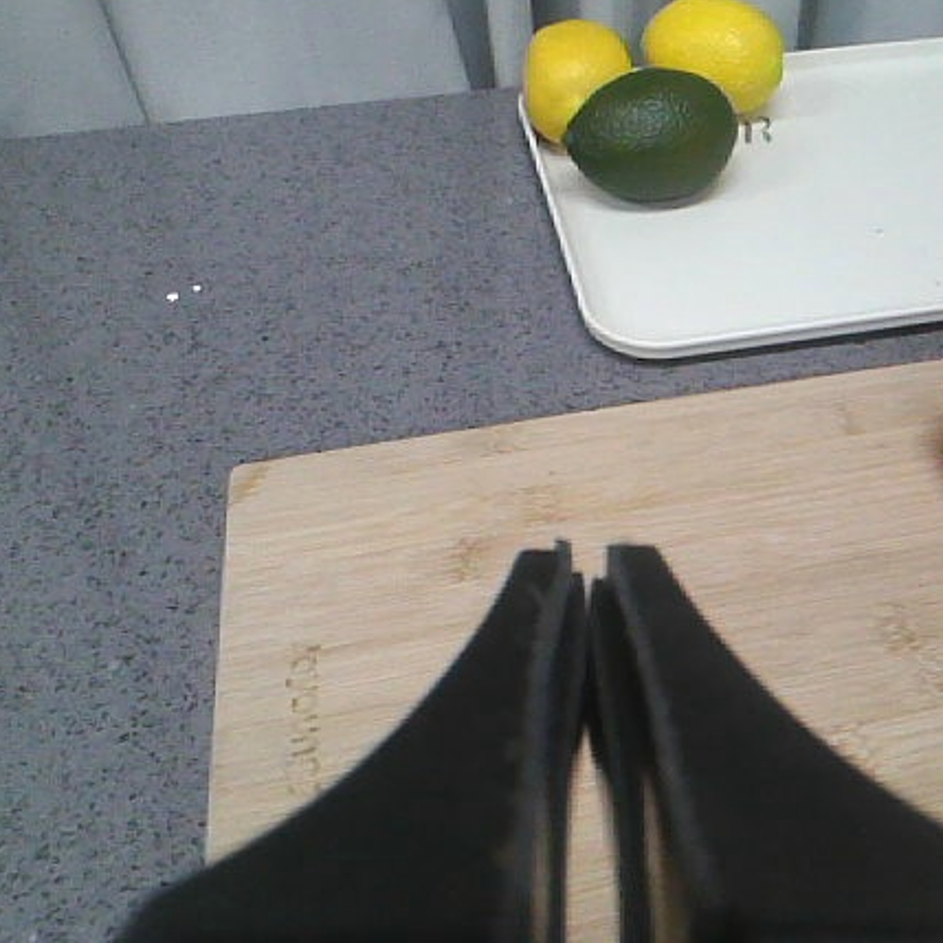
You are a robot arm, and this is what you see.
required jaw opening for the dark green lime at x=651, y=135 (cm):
8
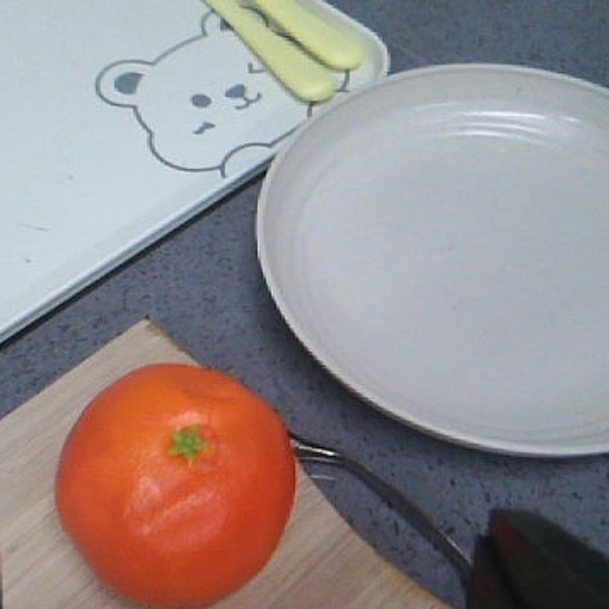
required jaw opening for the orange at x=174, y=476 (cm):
7
